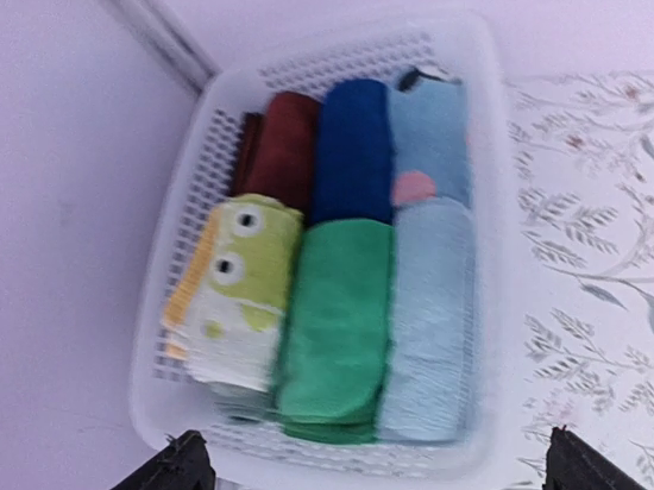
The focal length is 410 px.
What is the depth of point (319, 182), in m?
0.331
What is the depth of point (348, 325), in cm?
25.9
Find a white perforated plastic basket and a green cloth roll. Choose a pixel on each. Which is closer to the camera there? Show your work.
White perforated plastic basket: pixel (382, 473), depth ≈ 19.0 cm
Green cloth roll: pixel (334, 351), depth ≈ 25.2 cm
Depths: 19.0 < 25.2
Closer to the camera: white perforated plastic basket
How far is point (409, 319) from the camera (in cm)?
24.6
